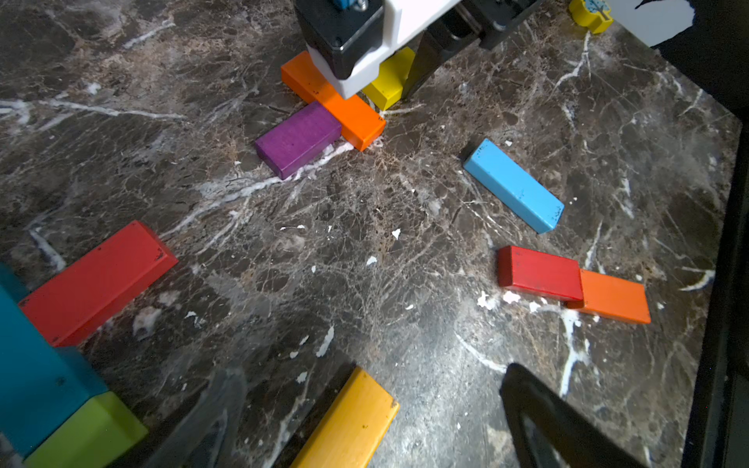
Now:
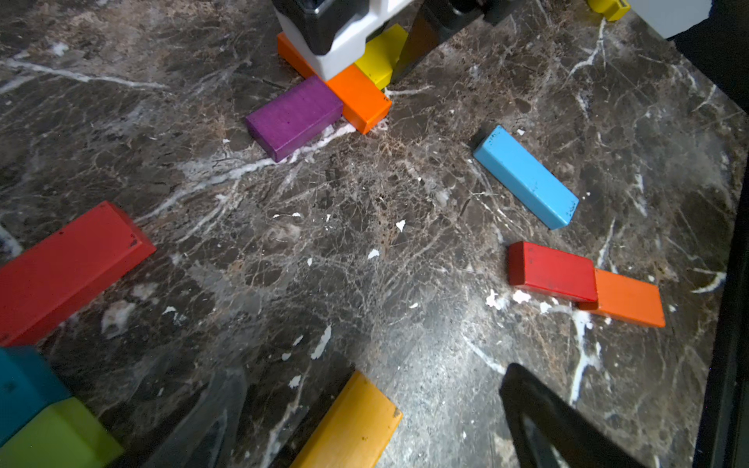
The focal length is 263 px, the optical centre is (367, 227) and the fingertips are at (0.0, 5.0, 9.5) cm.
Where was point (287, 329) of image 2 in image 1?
[294, 330]
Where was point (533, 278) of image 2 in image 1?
[521, 280]
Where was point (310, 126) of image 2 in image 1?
[312, 146]
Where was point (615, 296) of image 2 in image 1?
[601, 295]
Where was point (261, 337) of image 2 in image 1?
[271, 337]
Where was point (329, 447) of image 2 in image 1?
[332, 436]
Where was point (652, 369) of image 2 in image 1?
[640, 364]
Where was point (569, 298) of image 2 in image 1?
[556, 297]
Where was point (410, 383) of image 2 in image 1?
[407, 378]
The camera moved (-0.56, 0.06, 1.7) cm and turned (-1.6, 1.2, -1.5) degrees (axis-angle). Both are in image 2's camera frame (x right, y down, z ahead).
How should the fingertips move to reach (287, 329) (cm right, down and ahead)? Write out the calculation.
Match in image 1: (294, 330)
Lens distortion: small
With the camera's turn undone = (294, 330) rotated by (1.6, -1.2, 1.5) degrees = (286, 320)
Shift in y = 320 − 329 = -9 px, too small to triangulate
Depth ≈ 14.7 cm
Right of the camera ≈ -4.5 cm
Down from the camera ≈ 5.4 cm
From the fingertips = (right, down, depth) − fingertips = (-4.5, 5.4, 14.7) − (0.0, 5.0, 9.5) = (-4.5, 0.4, 5.2) cm
Between the fingers? no
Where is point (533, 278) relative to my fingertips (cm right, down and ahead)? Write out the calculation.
Match in image 1: (521, 280)
Lens distortion: small
With the camera's turn undone = (521, 280) rotated by (1.6, -1.2, 1.5) degrees = (512, 276)
Shift in x = 512 − 533 = -21 px
Pixels from centre = 512 − 367 = 145 px
Depth = (focal length × move right − pixels from centre × move ahead) ÷ shift = (263 × (-0.56) − 145 × 1.7) ÷ (-21) = (-147.28 − 246.5) ÷ (-21) = -393.78 ÷ (-21) = 18.8 cm
Right of the camera = (x − centre x) × depth ÷ focal length = (533 − 367) × 18.8 ÷ 263 = 11.9 cm
Down from the camera = (y − centre y) × depth ÷ focal length = (278 − 227) × 18.8 ÷ 263 = 3.6 cm
From the fingertips = (right, down, depth) − fingertips = (11.9, 3.6, 18.8) − (0.0, 5.0, 9.5) = (11.9, -1.4, 9.3) cm
Between the fingers? no
